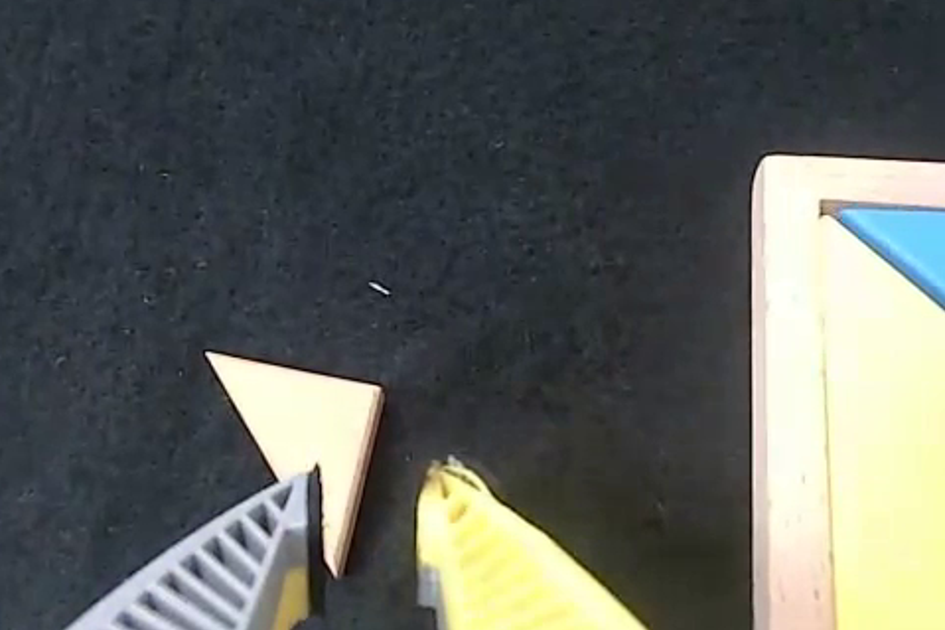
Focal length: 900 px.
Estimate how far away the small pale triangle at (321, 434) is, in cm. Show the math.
Actual span ~ 2.4 cm
Opposite edges: (269, 465), (384, 399)
Span in pixels = sqrt((384 - 269)**2 + (465 - 399)**2) = 133 px
Distance = focal length * actual span / span in pixels = 900 * 2.4 / 133 = 16.2 cm
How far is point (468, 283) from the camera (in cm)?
17.5
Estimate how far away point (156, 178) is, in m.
0.196
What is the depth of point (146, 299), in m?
0.185
